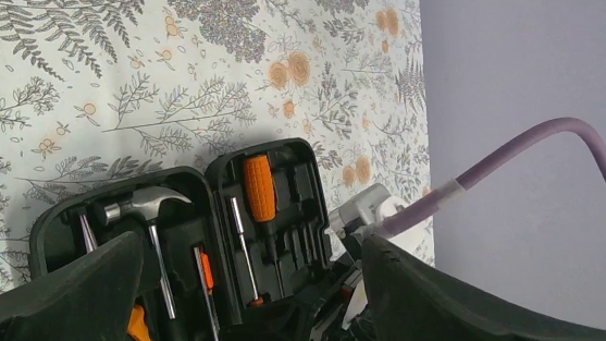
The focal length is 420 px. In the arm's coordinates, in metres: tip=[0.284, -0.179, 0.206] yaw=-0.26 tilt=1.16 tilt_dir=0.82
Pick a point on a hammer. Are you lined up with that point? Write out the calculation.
Hammer: at (145, 202)
Going straight down, the gripper lands at: (47, 228)
Offset right in the image ≈ 0.065 m
Offset up in the image ≈ 0.018 m
Image right, in the arm's axes = (cos(yaw), sin(yaw)) = (cos(-0.26), sin(-0.26)) = (0.966, -0.257)
Image up, in the arm's axes = (-sin(yaw), cos(yaw)) = (0.257, 0.966)
Move = offset right × image right + offset up × image up = 0.065 × (0.966, -0.257) + 0.018 × (0.257, 0.966) = (0.067, 0.001) m
Target = tip + move = (0.284, -0.179) + (0.067, 0.001) = (0.351, -0.178) m
Distance to move = √(0.067² + 0.001²) = 0.067 m
Lined up (within 0.02 m)? 0.067 ≥ 0.02, so no
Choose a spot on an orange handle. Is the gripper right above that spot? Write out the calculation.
Orange handle: at (256, 167)
Going straight down, the gripper lands at: (47, 228)
Offset right in the image ≈ 0.179 m
Offset up in the image ≈ 0.054 m
Image right, in the arm's axes = (cos(yaw), sin(yaw)) = (cos(-0.26), sin(-0.26)) = (0.966, -0.257)
Image up, in the arm's axes = (-sin(yaw), cos(yaw)) = (0.257, 0.966)
Move = offset right × image right + offset up × image up = 0.179 × (0.966, -0.257) + 0.054 × (0.257, 0.966) = (0.187, 0.006) m
Target = tip + move = (0.284, -0.179) + (0.187, 0.006) = (0.471, -0.173) m
Distance to move = √(0.187² + 0.006²) = 0.187 m
Lined up (within 0.02 m)? 0.187 ≥ 0.02, so no
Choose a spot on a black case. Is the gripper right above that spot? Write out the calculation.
Black case: at (203, 221)
Going straight down, the gripper lands at: (47, 228)
Offset right in the image ≈ 0.119 m
Offset up in the image ≈ 0.004 m
Image right, in the arm's axes = (cos(yaw), sin(yaw)) = (cos(-0.26), sin(-0.26)) = (0.966, -0.257)
Image up, in the arm's axes = (-sin(yaw), cos(yaw)) = (0.257, 0.966)
Move = offset right × image right + offset up × image up = 0.119 × (0.966, -0.257) + 0.004 × (0.257, 0.966) = (0.116, -0.027) m
Target = tip + move = (0.284, -0.179) + (0.116, -0.027) = (0.400, -0.206) m
Distance to move = √(0.116² + (-0.027)²) = 0.119 m
Lined up (within 0.02 m)? 0.119 ≥ 0.02, so no
